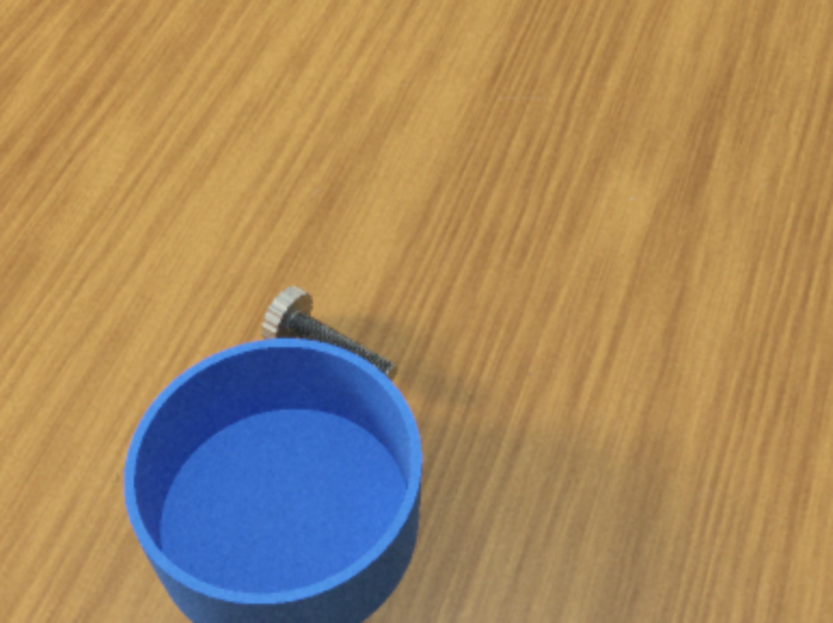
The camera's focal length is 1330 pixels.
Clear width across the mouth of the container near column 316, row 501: 5.5 centimeters
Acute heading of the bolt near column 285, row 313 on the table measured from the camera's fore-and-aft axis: 54°
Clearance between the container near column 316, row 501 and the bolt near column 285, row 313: 0.6 centimeters
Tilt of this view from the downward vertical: 35°
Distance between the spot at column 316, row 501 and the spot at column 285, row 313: 4.3 centimeters
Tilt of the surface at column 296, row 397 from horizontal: 86°
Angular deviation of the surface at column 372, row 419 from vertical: 4°
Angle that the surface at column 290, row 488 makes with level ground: 0°
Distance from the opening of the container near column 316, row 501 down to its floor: 2.4 centimeters
